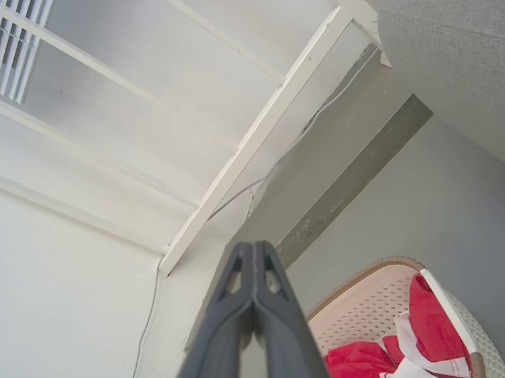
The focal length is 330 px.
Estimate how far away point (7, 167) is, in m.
0.87
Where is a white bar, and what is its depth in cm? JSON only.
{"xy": [339, 17], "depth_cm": 67.7}
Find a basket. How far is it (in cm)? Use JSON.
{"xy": [351, 317], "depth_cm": 52.0}
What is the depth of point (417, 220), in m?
0.60
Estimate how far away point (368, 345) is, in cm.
49.9
